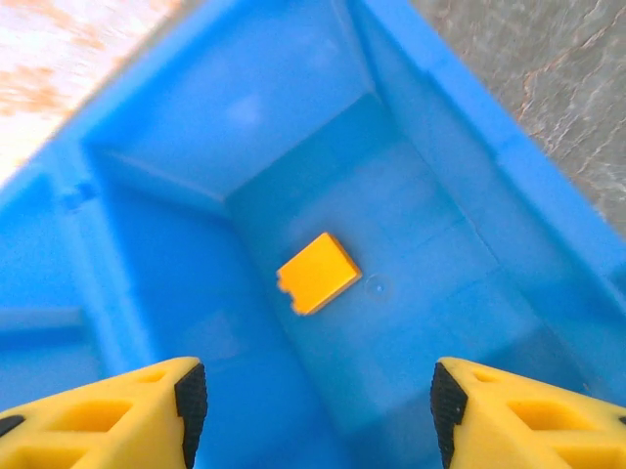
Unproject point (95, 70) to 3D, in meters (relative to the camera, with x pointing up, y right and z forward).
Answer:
(0.143, -0.197, 0.337)

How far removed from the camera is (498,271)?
0.20 metres

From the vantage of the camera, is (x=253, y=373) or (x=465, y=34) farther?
(x=465, y=34)

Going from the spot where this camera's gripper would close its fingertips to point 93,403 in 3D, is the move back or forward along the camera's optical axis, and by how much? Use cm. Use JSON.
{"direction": "back", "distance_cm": 2.4}

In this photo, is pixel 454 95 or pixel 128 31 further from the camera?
pixel 128 31

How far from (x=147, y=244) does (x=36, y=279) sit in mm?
128

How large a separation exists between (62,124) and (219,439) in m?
0.35

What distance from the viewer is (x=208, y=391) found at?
0.15m

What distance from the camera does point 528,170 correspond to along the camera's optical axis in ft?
0.34

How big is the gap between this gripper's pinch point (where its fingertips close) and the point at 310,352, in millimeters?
141

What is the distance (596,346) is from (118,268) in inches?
7.16

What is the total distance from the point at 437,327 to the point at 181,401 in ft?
0.53

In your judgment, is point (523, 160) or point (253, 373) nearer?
point (523, 160)

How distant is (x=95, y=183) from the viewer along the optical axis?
167 mm

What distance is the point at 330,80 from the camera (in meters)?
0.22

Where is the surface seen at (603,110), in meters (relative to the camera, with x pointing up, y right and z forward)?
(0.064, 0.152, 0.201)

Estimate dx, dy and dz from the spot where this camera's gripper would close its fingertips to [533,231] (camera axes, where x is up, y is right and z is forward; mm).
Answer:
(35, 67, 25)

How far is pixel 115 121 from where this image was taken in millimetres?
176

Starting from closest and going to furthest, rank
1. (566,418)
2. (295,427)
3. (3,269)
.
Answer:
(566,418) → (295,427) → (3,269)

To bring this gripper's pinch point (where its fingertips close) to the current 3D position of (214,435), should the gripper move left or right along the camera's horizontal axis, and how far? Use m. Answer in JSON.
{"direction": "left", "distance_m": 0.039}

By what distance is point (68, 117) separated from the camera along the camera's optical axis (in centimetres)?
35.7

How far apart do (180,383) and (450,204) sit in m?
0.18

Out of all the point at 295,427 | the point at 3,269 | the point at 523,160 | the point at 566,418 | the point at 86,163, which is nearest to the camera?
the point at 566,418

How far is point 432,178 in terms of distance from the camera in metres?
0.22

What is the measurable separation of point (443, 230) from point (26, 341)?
28.0cm

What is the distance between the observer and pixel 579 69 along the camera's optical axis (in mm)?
208

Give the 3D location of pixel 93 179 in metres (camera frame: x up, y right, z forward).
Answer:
(0.023, -0.098, 0.167)
